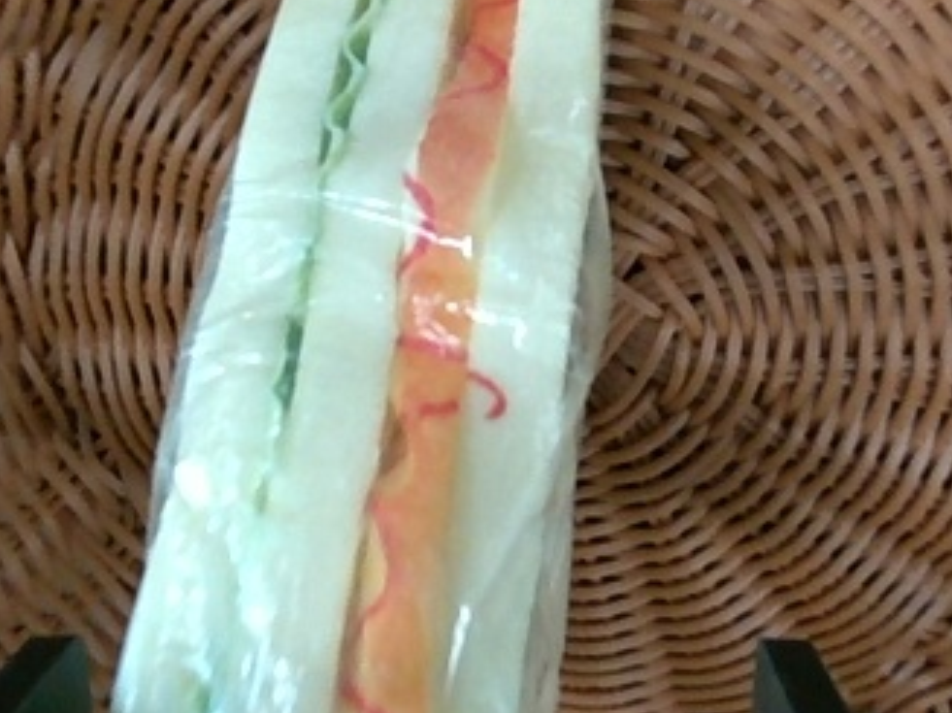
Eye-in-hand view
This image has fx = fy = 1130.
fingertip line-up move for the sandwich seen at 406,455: Left 1mm and up 37mm.
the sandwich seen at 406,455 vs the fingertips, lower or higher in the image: Higher.
